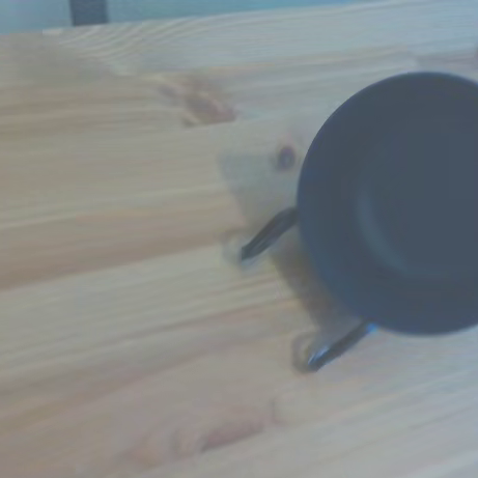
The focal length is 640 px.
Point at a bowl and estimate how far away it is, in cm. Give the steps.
Pixel: (420, 202)
Endpoints: (371, 86), (436, 334)
Size in the image = sqrt((436 - 371)**2 + (334 - 86)**2) = 256 px
Physical size ~ 12.7 cm
Distance = focal length * physical size / size in the image = 640 * 12.7 / 256 = 31.8 cm
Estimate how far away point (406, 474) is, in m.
0.335
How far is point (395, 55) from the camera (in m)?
0.455
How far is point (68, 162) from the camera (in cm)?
36.7
